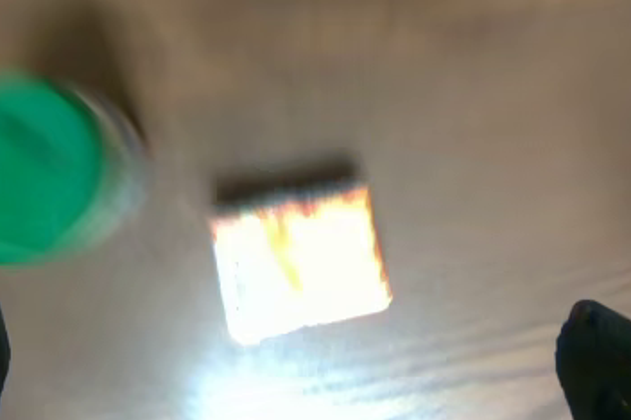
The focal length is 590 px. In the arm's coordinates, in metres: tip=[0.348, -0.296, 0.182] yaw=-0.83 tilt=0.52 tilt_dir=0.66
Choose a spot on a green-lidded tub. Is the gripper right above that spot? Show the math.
Green-lidded tub: pixel (8, 167)
Spot straight below the gripper: (259, 220)
Gap right in the picture ≈ -0.088 m
Gap up in the picture ≈ 0.026 m
Picture right, in the arm's axes = (cos(yaw), sin(yaw)) = (cos(-0.83), sin(-0.83)) = (0.675, -0.738)
Picture up, in the arm's axes = (-sin(yaw), cos(yaw)) = (0.738, 0.675)
Move = gap right · picture right + gap up · picture up = -0.088 · (0.675, -0.738) + 0.026 · (0.738, 0.675) = (-0.040, 0.082) m
New position = tip + move = (0.348, -0.296) + (-0.040, 0.082) = (0.308, -0.214) m
Length of the move = √((-0.040)² + 0.082²) = 0.091 m
Lined up (within 0.02 m)? 0.091 ≥ 0.02, so no
